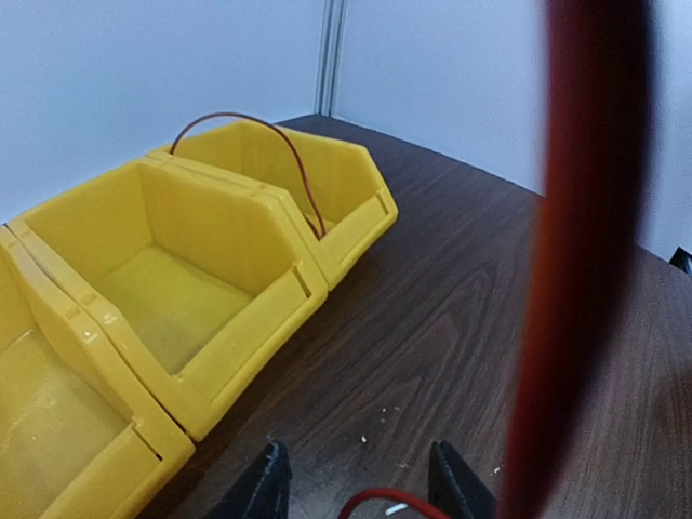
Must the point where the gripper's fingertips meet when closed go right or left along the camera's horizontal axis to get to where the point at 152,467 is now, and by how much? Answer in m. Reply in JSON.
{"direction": "left", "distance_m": 0.082}

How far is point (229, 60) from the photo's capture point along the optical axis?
47.7cm

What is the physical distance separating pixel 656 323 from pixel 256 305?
1.206ft

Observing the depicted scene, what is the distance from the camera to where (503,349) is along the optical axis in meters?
0.237

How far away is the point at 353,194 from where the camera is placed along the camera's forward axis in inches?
11.98

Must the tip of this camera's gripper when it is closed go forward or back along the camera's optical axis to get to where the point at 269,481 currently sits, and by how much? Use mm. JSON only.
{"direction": "back", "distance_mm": 20}

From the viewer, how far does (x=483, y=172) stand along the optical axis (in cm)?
51.2

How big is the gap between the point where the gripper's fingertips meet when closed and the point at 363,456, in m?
0.086

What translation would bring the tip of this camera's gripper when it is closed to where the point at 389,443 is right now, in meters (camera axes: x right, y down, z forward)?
(0.017, 0.037, 0.083)

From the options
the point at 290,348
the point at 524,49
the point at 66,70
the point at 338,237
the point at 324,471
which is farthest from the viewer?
the point at 524,49

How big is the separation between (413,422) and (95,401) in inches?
7.09

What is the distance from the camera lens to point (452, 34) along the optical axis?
0.488 meters

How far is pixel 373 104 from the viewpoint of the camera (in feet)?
2.075

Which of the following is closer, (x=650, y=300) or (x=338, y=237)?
(x=338, y=237)

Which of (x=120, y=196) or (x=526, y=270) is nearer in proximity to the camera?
(x=120, y=196)

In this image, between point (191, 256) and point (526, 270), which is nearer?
point (191, 256)

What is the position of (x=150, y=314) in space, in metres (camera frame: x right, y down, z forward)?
(-0.138, 0.029, 0.219)

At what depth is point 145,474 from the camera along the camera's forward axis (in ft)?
0.368

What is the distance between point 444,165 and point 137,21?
47.2 centimetres

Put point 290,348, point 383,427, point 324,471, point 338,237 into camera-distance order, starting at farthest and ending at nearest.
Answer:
point 338,237 → point 290,348 → point 383,427 → point 324,471

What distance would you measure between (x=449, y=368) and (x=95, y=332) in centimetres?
19.5

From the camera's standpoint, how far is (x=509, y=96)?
47.2cm

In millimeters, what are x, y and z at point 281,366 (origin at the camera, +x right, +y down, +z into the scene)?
(-43, 56, 207)

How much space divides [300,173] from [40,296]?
23.9 centimetres

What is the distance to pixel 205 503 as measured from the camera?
13.6cm

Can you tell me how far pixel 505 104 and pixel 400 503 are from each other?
531 millimetres

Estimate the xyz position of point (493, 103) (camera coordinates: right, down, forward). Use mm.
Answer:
(212, -257, 491)
